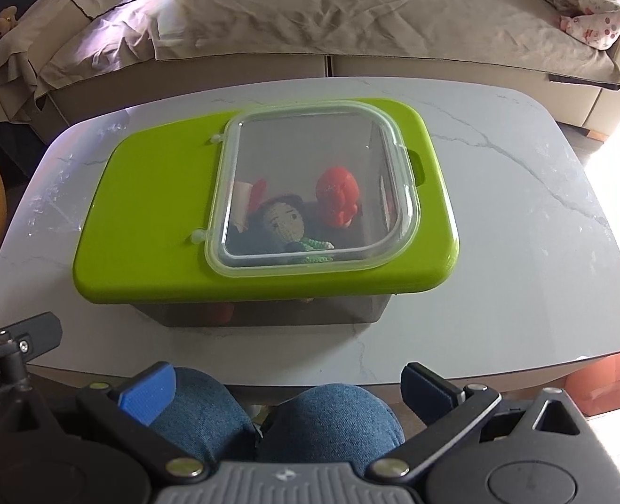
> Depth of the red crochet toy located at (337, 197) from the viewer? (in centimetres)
The camera is 31.3 cm from the red crochet toy located at (337, 197).
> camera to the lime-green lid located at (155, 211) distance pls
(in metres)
The depth is 0.327 m.
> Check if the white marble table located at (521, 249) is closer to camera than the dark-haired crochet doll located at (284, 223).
No
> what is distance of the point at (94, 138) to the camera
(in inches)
26.0 in or so.
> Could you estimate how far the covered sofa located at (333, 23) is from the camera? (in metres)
About 0.893 m from the camera.
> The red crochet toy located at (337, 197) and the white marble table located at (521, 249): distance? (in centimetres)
Straight line: 32.3 cm.
